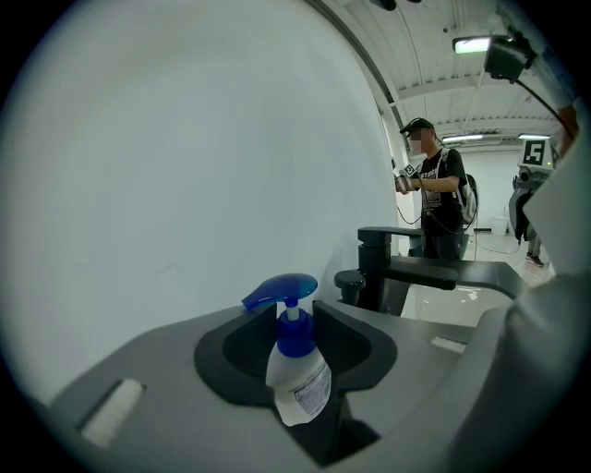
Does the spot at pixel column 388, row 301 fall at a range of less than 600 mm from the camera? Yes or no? yes
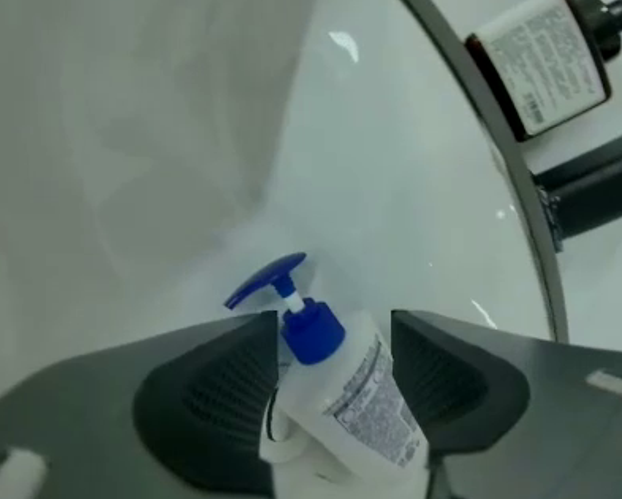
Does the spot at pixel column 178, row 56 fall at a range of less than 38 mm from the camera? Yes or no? no
